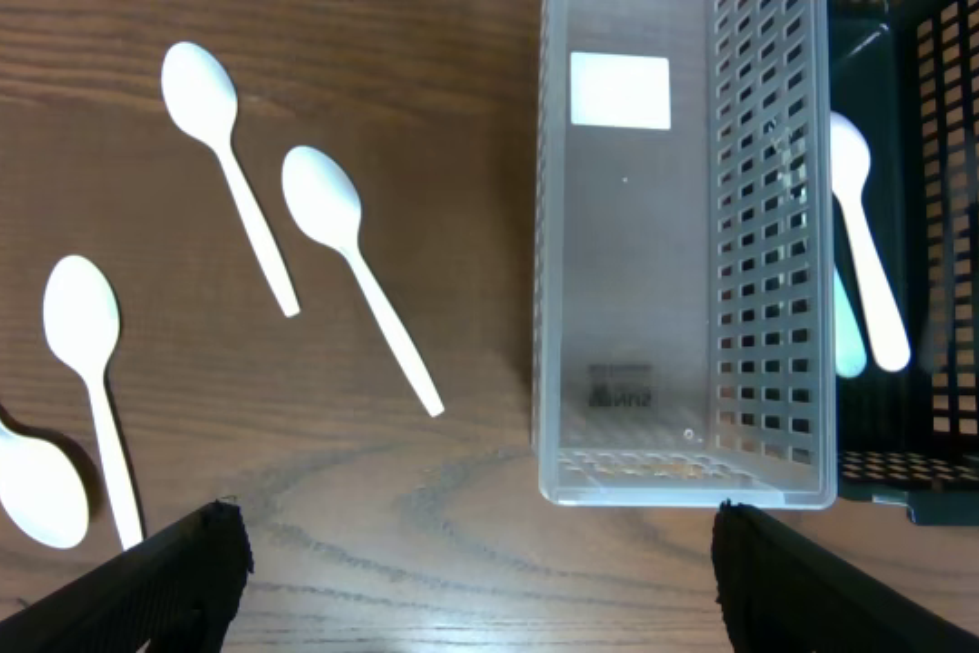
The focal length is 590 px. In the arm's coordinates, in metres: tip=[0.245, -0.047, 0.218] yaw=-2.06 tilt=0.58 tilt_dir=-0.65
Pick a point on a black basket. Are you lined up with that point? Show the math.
Black basket: at (938, 62)
Where the gripper would land: (429, 435)
Gap right in the image: about 0.286 m
Gap up in the image: about 0.214 m
Image right, in the arm's axes = (cos(yaw), sin(yaw)) = (cos(-2.06), sin(-2.06)) = (-0.470, -0.883)
Image up, in the arm's axes = (-sin(yaw), cos(yaw)) = (0.883, -0.470)
Move = gap right * image right + gap up * image up = 0.286 * (-0.470, -0.883) + 0.214 * (0.883, -0.470) = (0.055, -0.353) m
Target = tip + move = (0.245, -0.047) + (0.055, -0.353) = (0.300, -0.400) m
Length of the move = sqrt(0.055^2 + (-0.353)^2) = 0.357 m
Lined up (within 0.02 m)? 0.357 >= 0.02, so no
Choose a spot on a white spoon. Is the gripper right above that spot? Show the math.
White spoon: at (321, 198)
Where the gripper would land: (429, 435)
Gap right in the image: about -0.062 m
Gap up in the image: about 0.130 m
Image right, in the arm's axes = (cos(yaw), sin(yaw)) = (cos(-2.06), sin(-2.06)) = (-0.470, -0.883)
Image up, in the arm's axes = (-sin(yaw), cos(yaw)) = (0.883, -0.470)
Move = gap right * image right + gap up * image up = -0.062 * (-0.470, -0.883) + 0.130 * (0.883, -0.470) = (0.144, -0.006) m
Target = tip + move = (0.245, -0.047) + (0.144, -0.006) = (0.389, -0.053) m
Length of the move = sqrt(0.144^2 + (-0.006)^2) = 0.144 m
Lined up (within 0.02 m)? 0.144 >= 0.02, so no
